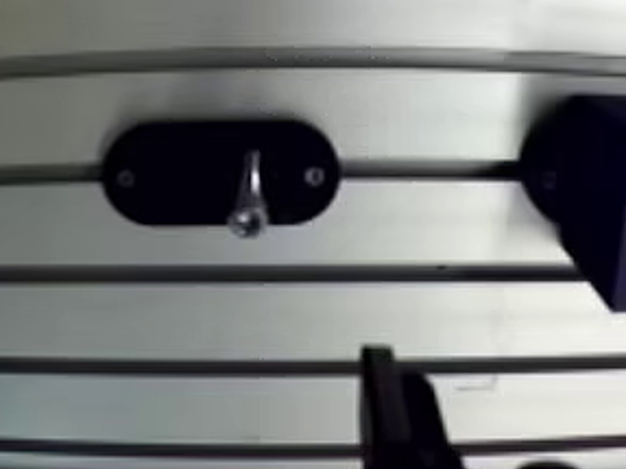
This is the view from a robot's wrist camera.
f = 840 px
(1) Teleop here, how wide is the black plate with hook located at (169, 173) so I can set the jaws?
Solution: ~1.8 inches
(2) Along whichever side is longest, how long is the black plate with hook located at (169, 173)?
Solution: ~4.0 inches
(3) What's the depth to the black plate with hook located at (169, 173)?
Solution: ~13.9 inches
